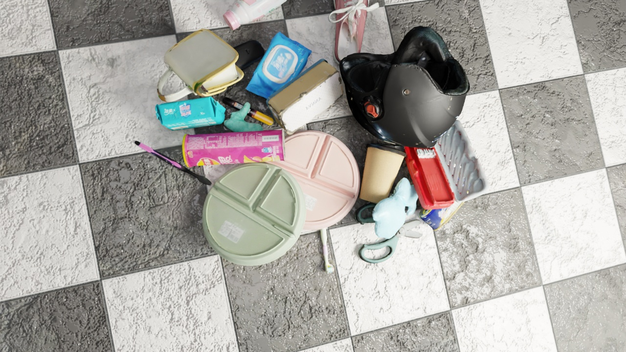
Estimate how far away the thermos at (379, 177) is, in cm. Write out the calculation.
Opposite edges: (385, 144), (375, 203)
Physical span across the view ≈ 13.6 cm
Span in the image = √((385 − 375)² + (203 − 144)²) = 60 px
Focal length ≈ 450 px
Depth = focal length × physical span ÷ span in the image = 450 × 13.6 ÷ 60 = 102.0 cm
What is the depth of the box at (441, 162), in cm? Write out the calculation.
Opposite edges: (451, 126), (478, 196)
Physical span across the view ≈ 16.9 cm
Span in the image = √((478 − 451)² + (196 − 126)²) = 75 px
Depth = focal length × physical span ÷ span in the image = 450 × 16.9 ÷ 75 = 101.4 cm
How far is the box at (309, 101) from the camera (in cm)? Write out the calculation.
Opposite edges: (276, 120), (339, 72)
Physical span across the view ≈ 17.7 cm
Span in the image = √((339 − 276)² + (120 − 72)²) = 79 px
Depth = focal length × physical span ÷ span in the image = 450 × 17.7 ÷ 79 = 100.8 cm
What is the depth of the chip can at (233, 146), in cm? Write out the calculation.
Opposite edges: (182, 151), (284, 145)
Physical span across the view ≈ 21.8 cm
Span in the image = √((284 − 182)² + (151 − 145)²) = 102 px
Depth = focal length × physical span ÷ span in the image = 450 × 21.8 ÷ 102 = 96.2 cm
